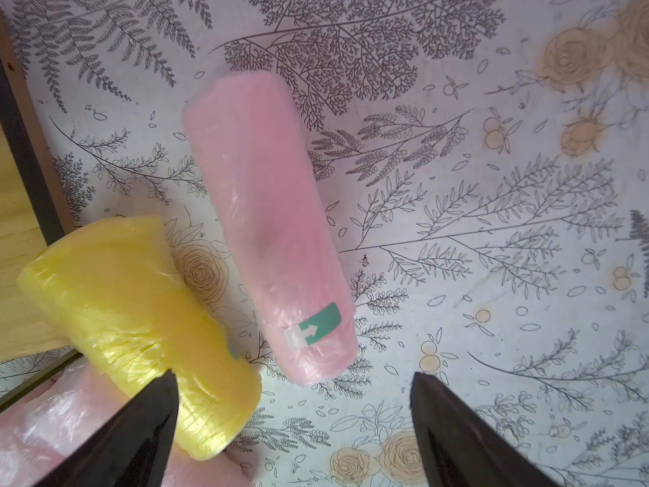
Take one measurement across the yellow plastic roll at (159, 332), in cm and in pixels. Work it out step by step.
Real span ~ 13.3 cm
Edges: (72, 232), (242, 427)
Apparent span = sqrt((242 - 72)**2 + (427 - 232)**2) = 259 px
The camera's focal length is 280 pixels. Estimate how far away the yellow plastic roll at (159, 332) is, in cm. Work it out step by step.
Depth = focal length * real span / apparent span = 280 * 13.3 / 259 = 14.4 cm
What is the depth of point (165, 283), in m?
0.15
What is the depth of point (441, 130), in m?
0.16
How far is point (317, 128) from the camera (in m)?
0.17
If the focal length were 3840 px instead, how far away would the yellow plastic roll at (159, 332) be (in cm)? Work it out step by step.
Depth = focal length * real span / apparent span = 3840 * 13.3 / 259 = 197.2 cm
